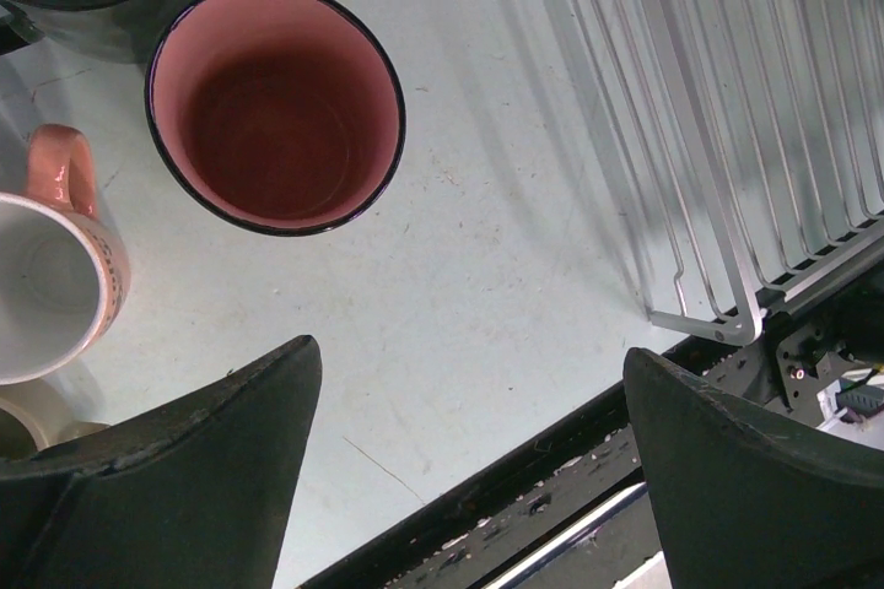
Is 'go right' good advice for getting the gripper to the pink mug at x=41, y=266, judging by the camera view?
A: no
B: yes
A
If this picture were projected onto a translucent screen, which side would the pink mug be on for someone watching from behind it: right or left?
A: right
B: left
A
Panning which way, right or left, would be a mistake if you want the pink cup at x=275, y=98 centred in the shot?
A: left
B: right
B
